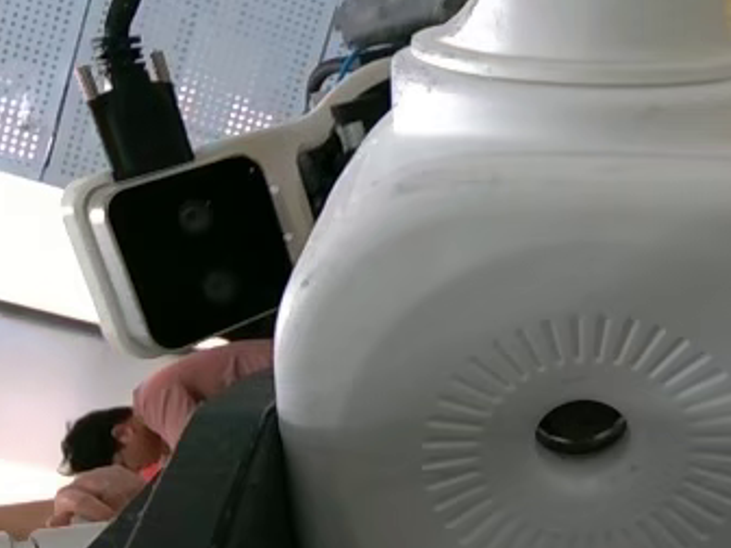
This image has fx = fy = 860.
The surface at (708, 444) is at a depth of 7cm.
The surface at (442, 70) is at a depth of 7cm.
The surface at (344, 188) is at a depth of 8cm.
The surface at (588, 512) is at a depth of 8cm.
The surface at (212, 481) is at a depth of 7cm.
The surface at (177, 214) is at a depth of 21cm.
